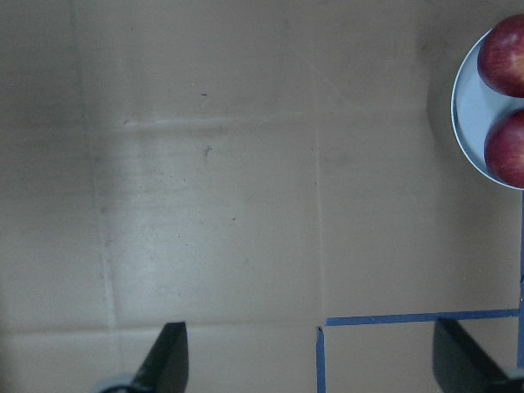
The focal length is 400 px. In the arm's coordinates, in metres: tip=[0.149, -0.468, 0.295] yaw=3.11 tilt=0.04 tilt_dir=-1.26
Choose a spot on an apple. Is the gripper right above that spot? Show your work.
Apple: at (516, 51)
Going straight down, the gripper lands at: (294, 218)
Offset right in the image ≈ 0.203 m
Offset up in the image ≈ 0.159 m
Image right, in the arm's axes = (cos(yaw), sin(yaw)) = (cos(3.11), sin(3.11)) = (-1.000, 0.032)
Image up, in the arm's axes = (-sin(yaw), cos(yaw)) = (-0.032, -1.000)
Move = offset right · image right + offset up · image up = 0.203 · (-1.000, 0.032) + 0.159 · (-0.032, -1.000) = (-0.208, -0.153) m
New position = tip + move = (0.149, -0.468) + (-0.208, -0.153) = (-0.059, -0.621) m
Distance to move = √((-0.208)² + (-0.153)²) = 0.258 m
Lined up (within 0.02 m)? 0.258 ≥ 0.02, so no
